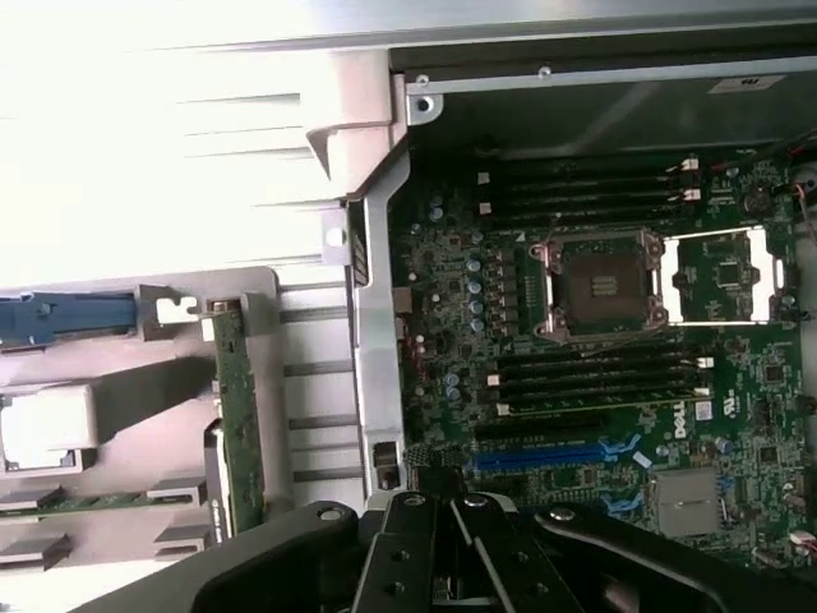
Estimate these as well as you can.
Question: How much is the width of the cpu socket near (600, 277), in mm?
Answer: 82 mm.

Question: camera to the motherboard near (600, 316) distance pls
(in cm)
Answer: 35.4 cm.

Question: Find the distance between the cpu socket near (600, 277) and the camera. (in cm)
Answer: 35.4 cm.

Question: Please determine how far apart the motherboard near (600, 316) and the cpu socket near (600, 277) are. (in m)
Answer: 0.027 m.

